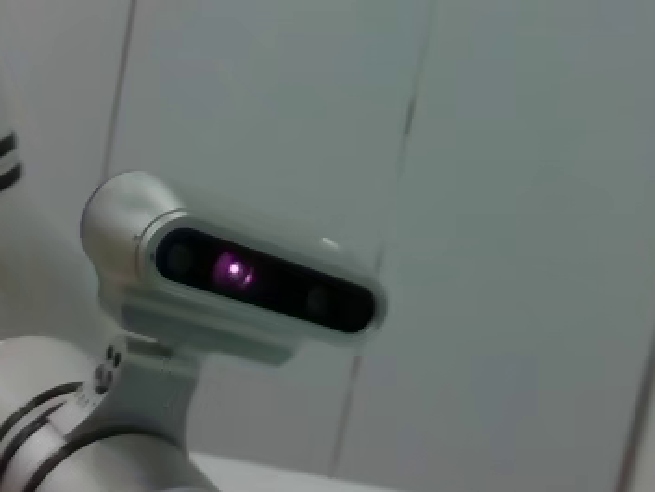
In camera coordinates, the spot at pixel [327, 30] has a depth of 4.1 ft.
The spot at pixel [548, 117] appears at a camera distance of 4.0 ft.
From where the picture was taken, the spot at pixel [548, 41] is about 3.9 ft away.
